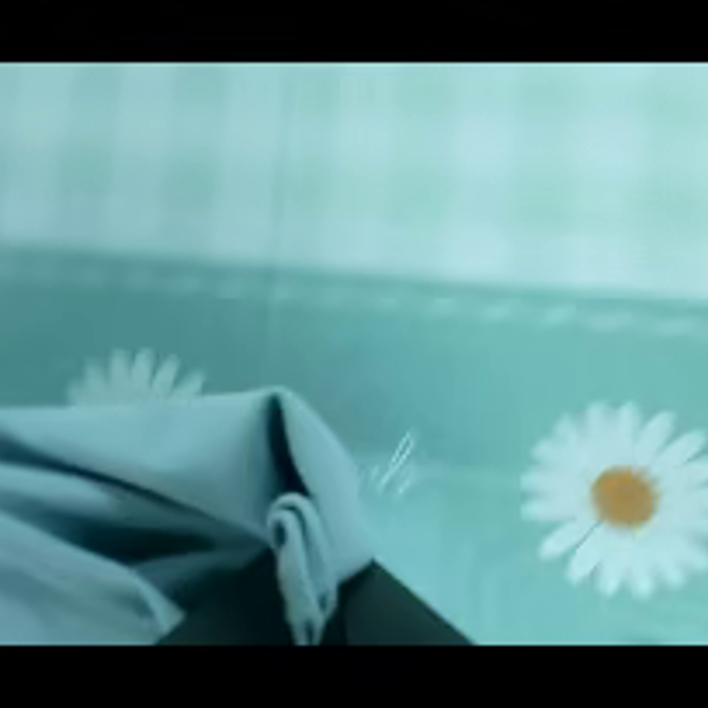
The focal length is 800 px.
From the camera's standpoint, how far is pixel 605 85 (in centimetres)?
54.9

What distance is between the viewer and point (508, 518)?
1.653ft

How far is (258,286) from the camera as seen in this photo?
1.788 ft

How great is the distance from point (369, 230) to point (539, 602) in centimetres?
26.5

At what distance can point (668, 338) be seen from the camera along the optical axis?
20.21 inches

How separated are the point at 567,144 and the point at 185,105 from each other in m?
0.265

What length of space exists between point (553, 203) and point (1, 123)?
400 mm

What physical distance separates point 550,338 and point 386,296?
4.26 inches

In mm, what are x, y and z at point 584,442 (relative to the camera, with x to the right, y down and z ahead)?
(144, 56, 506)

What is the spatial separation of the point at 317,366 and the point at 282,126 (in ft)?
0.568

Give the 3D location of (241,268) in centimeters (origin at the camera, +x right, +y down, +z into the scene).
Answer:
(-7.8, -5.9, 54.8)

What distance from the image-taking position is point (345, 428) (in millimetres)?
521

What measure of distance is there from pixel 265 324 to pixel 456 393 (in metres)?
0.136

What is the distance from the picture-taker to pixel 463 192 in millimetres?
545

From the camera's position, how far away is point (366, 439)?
51.9cm

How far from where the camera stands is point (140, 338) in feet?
1.794

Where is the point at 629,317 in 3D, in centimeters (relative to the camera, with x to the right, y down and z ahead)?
(17.4, -2.3, 51.8)

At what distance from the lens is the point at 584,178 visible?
539mm
